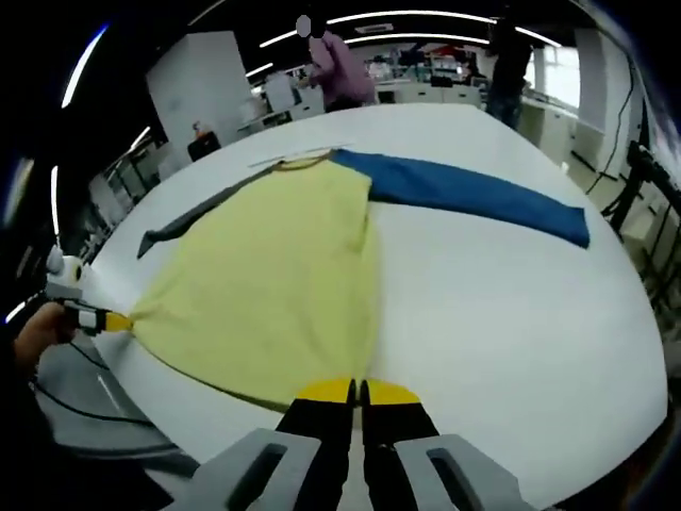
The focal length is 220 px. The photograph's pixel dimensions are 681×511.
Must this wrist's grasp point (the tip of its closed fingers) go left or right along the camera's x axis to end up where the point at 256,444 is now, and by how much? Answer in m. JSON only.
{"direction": "left", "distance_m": 0.040}

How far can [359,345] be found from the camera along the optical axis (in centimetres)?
15.1

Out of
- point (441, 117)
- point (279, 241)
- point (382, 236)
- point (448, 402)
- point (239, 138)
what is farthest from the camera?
point (239, 138)

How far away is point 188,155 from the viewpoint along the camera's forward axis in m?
2.11

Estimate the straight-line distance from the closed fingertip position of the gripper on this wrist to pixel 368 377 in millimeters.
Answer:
21

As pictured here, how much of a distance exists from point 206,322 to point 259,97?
296.7 centimetres

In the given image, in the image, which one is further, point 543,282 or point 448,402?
point 543,282

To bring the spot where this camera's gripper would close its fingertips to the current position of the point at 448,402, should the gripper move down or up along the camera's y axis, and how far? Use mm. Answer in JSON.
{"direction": "down", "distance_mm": 28}

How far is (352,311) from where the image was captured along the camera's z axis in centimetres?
16.8

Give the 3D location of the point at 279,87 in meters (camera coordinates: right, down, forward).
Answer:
(-0.786, -1.997, 1.715)

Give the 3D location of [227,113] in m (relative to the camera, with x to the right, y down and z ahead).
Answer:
(-1.609, -2.063, 2.018)

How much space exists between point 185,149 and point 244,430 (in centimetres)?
338.3

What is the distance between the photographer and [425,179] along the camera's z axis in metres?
0.27

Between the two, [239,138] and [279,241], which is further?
[239,138]

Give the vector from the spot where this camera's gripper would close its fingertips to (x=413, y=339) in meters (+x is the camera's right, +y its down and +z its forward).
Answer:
(0.032, -0.009, 0.025)

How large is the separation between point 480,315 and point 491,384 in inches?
2.09

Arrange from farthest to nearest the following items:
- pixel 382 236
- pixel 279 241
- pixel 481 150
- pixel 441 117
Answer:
pixel 441 117 > pixel 481 150 > pixel 279 241 > pixel 382 236

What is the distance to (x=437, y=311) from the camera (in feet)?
0.52

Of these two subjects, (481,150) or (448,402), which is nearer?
(448,402)

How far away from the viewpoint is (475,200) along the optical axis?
0.23m

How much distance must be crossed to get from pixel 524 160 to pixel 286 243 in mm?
424

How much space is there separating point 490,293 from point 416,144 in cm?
34.5

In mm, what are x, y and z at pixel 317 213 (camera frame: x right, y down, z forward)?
(-41, -72, 259)

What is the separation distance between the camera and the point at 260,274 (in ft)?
0.71

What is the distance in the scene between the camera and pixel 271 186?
13.36 inches

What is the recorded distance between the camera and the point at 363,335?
0.509 feet

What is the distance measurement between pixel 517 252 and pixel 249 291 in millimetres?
261
